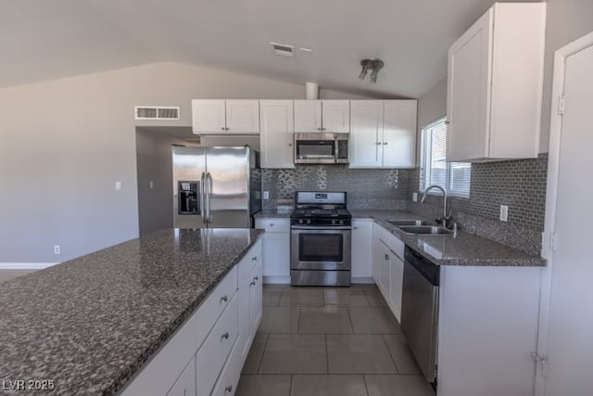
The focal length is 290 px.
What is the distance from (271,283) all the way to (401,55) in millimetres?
2822

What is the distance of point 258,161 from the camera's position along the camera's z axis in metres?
3.84

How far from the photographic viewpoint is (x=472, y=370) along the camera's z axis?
5.36 ft

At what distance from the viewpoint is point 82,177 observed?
4.19 metres

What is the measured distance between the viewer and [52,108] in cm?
410

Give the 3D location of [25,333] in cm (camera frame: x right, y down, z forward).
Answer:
(-75, 38, 80)

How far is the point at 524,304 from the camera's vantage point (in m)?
1.61

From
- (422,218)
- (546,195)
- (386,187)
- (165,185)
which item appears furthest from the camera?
(165,185)

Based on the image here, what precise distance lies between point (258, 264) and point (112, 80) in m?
3.60

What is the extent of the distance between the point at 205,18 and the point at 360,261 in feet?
9.83

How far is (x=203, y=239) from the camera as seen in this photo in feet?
6.52

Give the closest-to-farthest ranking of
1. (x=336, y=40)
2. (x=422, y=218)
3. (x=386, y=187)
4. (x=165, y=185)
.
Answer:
(x=336, y=40) → (x=422, y=218) → (x=386, y=187) → (x=165, y=185)

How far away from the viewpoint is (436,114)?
121 inches

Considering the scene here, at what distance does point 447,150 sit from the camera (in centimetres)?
216

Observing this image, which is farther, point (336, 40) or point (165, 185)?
point (165, 185)

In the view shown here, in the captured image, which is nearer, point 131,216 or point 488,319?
point 488,319

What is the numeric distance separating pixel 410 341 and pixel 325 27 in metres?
2.46

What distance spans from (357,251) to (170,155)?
152 inches

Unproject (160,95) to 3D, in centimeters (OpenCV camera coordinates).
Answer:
(-191, -145, 408)

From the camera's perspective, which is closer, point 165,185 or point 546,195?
point 546,195

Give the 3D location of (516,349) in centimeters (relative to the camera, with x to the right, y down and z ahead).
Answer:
(123, 84, 162)

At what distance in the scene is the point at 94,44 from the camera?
3.29 m

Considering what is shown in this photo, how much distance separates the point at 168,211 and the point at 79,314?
15.3 feet
